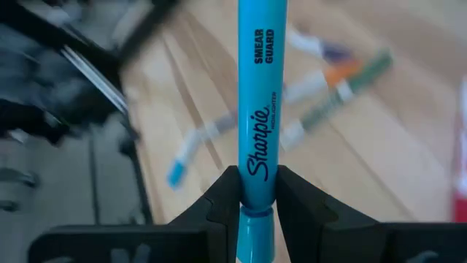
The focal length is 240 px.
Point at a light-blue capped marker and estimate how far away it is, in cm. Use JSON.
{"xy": [257, 109], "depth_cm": 8.9}
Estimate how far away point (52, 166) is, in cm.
266.2
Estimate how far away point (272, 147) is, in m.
0.093
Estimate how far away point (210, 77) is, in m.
0.372
